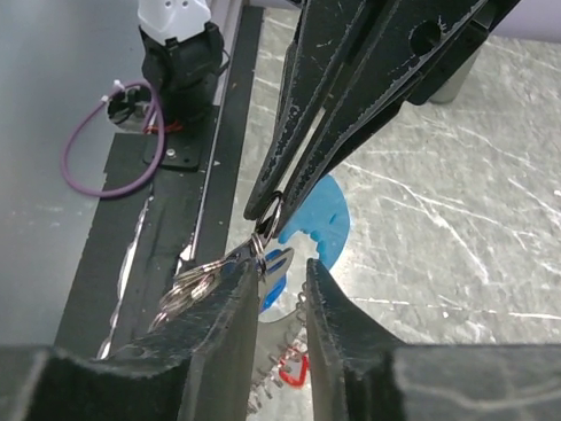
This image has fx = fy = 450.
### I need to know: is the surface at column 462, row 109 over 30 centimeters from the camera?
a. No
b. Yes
b. Yes

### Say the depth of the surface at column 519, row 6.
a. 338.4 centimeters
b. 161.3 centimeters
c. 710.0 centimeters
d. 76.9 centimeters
d. 76.9 centimeters

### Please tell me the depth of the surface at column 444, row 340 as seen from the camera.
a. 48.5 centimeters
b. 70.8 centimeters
a. 48.5 centimeters

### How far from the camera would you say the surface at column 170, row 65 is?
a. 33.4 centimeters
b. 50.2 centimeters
b. 50.2 centimeters

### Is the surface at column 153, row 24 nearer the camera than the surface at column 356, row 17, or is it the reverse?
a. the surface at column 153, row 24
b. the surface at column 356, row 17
b. the surface at column 356, row 17

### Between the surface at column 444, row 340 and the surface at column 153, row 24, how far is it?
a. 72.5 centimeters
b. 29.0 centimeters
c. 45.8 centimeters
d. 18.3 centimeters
c. 45.8 centimeters

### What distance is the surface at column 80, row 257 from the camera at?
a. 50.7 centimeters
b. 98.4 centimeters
a. 50.7 centimeters

